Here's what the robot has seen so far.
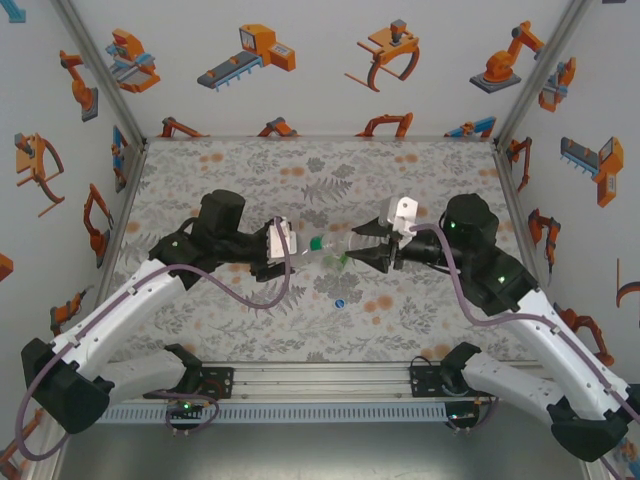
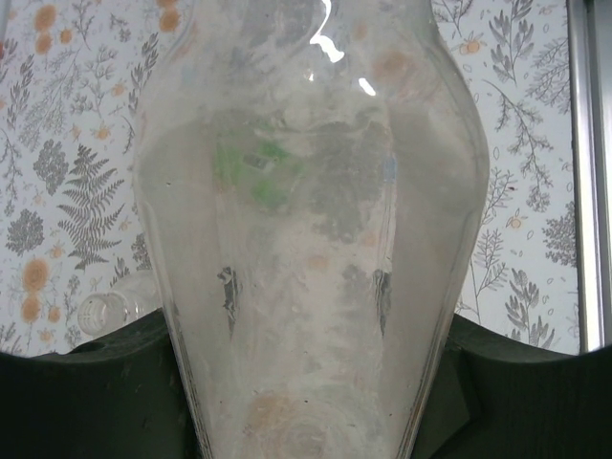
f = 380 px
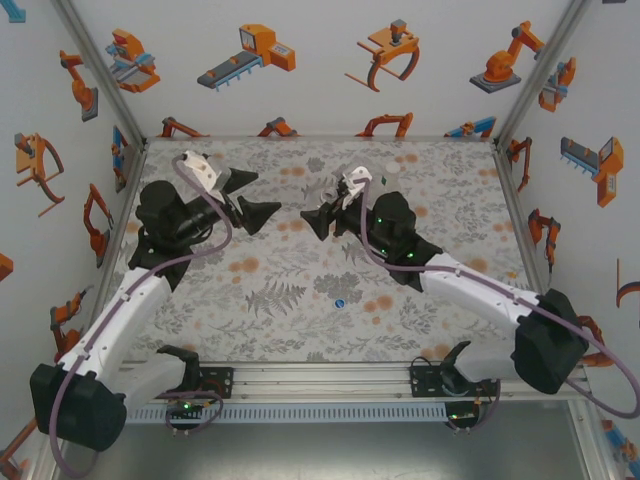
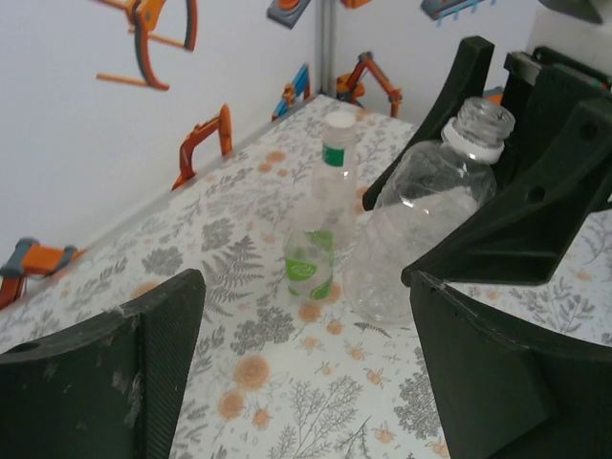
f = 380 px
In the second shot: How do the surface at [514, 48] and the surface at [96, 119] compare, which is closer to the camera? The surface at [514, 48]
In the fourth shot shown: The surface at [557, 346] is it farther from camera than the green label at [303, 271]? No
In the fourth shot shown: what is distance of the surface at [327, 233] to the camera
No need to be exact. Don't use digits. Four hundred thirty-two millimetres
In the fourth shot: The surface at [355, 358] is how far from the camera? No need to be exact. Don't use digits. Four hundred fifty-three millimetres
